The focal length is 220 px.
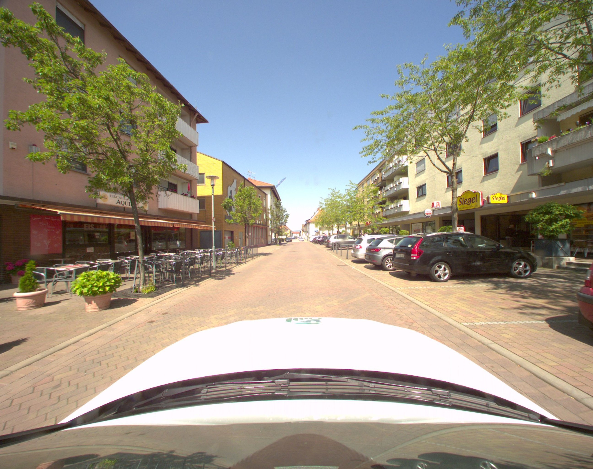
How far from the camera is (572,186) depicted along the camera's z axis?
8.95m

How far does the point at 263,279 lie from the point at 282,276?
31.3 inches

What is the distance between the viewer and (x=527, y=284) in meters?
6.07

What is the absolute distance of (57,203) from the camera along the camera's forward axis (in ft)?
28.0

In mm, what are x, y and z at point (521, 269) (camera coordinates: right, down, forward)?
(6964, 1121, 7006)

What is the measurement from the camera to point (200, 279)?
8478mm

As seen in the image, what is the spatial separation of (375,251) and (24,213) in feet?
44.2

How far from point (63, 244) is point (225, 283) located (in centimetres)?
777

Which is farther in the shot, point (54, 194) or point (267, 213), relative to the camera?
point (267, 213)

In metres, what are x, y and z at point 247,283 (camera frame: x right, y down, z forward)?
(-1.79, 1.66, 7.49)

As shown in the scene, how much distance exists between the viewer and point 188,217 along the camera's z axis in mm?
18318

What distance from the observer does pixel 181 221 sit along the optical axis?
55.3 feet

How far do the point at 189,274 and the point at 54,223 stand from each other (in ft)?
19.1

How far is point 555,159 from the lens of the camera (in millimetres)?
9936

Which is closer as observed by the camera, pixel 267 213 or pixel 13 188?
pixel 13 188

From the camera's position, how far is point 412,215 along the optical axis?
21889 millimetres

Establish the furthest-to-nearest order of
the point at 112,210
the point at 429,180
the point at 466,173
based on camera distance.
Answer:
the point at 429,180 > the point at 466,173 > the point at 112,210

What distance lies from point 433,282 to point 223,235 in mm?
21758

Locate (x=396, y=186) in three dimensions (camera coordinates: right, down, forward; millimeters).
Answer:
(12265, -5893, 28441)

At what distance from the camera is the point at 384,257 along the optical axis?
9406 mm

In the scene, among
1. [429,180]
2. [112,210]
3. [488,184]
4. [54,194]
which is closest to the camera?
[54,194]

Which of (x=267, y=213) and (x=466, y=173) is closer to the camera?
(x=466, y=173)

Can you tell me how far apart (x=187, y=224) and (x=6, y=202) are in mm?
7804
